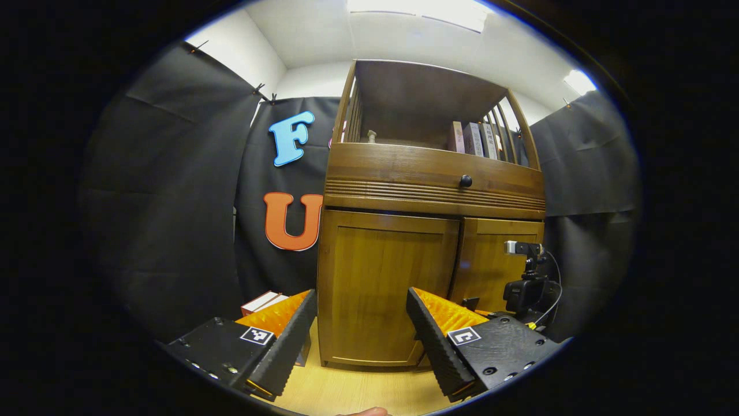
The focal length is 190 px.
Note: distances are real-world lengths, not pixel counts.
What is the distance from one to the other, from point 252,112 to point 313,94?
0.432 metres

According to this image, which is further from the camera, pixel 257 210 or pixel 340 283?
pixel 257 210

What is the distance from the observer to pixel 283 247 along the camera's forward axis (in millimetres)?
756

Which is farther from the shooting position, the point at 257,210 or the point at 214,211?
the point at 257,210

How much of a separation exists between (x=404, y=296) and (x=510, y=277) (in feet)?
0.876

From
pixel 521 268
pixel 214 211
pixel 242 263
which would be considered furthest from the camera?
pixel 242 263

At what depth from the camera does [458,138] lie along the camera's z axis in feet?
1.911

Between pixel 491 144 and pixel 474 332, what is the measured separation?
0.743m

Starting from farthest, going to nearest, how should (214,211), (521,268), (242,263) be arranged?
(242,263) > (214,211) > (521,268)

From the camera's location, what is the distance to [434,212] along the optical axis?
32.8 cm

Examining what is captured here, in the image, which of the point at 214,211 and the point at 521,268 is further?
the point at 214,211

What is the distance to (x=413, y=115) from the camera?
72.3cm

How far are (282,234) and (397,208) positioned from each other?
0.628m

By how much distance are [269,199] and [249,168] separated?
0.218m

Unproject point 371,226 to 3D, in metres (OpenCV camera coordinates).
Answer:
(0.005, 0.033, 0.330)

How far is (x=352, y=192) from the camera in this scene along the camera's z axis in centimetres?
33.5

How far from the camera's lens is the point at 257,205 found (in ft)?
2.437

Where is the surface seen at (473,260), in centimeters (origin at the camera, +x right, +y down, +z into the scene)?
(21.6, 11.8, 32.2)

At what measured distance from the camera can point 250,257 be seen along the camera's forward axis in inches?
29.12

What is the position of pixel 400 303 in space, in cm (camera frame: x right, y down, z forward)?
(6.5, 21.2, 32.5)

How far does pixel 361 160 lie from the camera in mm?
344

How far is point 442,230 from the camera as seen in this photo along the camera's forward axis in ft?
1.071

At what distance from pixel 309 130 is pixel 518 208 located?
94.0 cm
